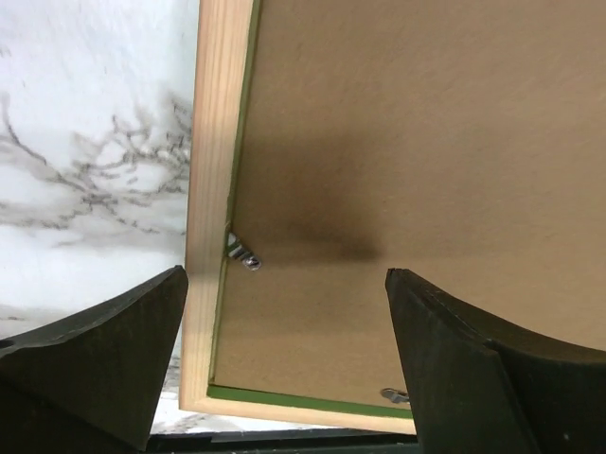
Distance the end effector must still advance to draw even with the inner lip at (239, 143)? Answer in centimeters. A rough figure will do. ~3cm.
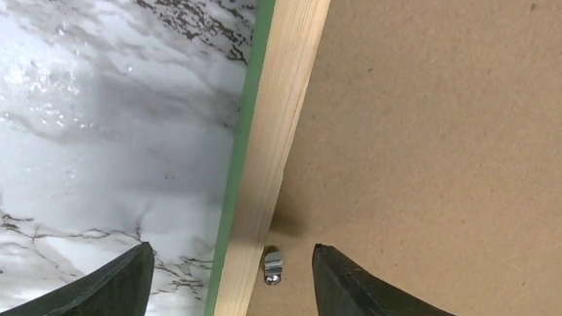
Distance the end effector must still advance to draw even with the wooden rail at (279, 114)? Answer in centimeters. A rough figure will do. ~2cm.
